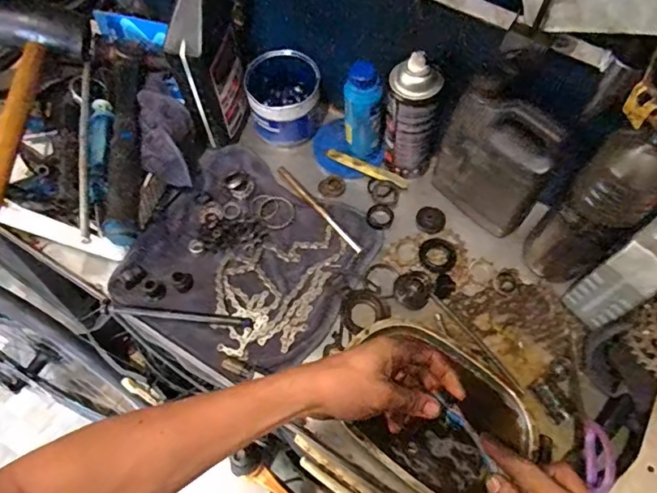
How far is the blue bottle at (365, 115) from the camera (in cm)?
65.5
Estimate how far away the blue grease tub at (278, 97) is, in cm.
72.6
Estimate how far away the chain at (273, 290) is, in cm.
63.6
